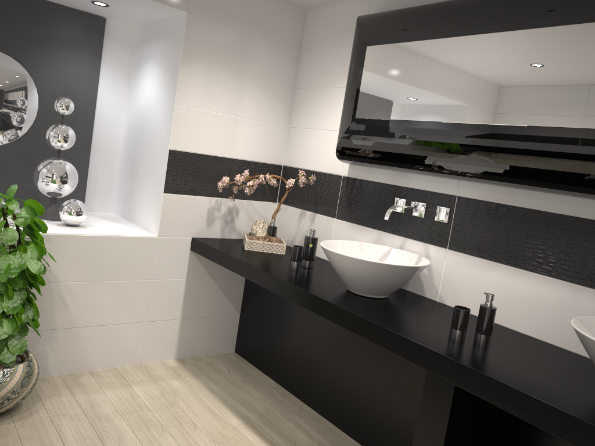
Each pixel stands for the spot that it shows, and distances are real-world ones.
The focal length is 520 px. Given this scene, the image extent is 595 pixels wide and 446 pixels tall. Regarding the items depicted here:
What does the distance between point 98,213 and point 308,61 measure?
1.89 metres

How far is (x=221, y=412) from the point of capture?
2.90 metres

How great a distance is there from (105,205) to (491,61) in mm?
2885

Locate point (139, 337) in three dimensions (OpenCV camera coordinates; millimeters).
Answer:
(-1015, 844, 3301)

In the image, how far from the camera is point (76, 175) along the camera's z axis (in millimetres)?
3321

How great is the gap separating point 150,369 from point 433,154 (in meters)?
2.21

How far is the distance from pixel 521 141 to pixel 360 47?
1135 millimetres

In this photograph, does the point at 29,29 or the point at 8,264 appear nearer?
the point at 8,264

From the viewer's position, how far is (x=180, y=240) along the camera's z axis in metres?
3.37

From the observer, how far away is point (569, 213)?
2.19 meters

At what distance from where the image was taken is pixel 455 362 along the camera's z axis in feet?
5.98

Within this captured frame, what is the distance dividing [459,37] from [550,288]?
47.0 inches

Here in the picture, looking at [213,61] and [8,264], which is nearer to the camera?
[8,264]

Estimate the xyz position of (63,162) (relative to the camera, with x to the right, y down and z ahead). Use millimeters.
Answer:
(-1486, -278, 3265)

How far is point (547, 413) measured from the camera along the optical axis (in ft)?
5.14

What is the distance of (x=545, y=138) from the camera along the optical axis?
2032mm

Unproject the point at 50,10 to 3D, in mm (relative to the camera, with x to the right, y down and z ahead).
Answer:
(-1636, -1300, 3416)

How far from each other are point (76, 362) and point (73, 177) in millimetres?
1140

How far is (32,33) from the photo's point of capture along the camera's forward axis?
133 inches

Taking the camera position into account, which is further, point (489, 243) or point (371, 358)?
point (371, 358)

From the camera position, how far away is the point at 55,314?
2.96m

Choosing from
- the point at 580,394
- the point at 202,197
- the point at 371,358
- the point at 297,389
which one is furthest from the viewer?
the point at 202,197

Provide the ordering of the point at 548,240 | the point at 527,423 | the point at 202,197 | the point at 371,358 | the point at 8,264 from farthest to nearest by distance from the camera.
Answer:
the point at 202,197, the point at 371,358, the point at 8,264, the point at 548,240, the point at 527,423
